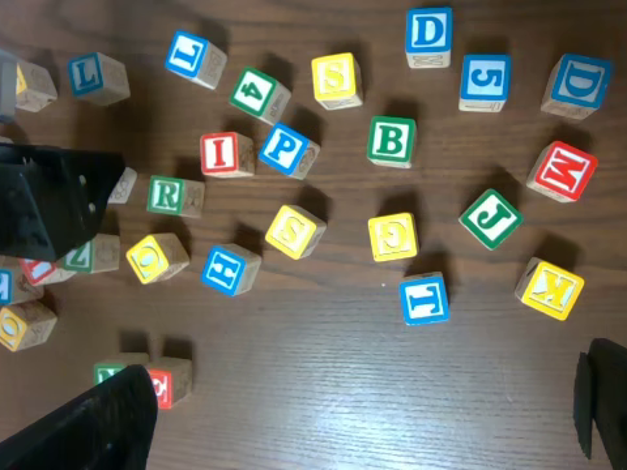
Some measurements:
**Gripper-to-wooden block @ [96, 71] alignment offset, please.**
left 21.0 cm, up 5.0 cm

**Work out how far left or right the wooden cube @ [26, 320] is from the claw.**
left 28.5 cm

**How far does the hand need to go straight ahead to be even with the wooden block @ [96, 71]?**
about 28.7 cm

**How far is the wooden cube @ [26, 320] in front of your fingers, counting only the gripper's forward direction?**
about 22.4 cm

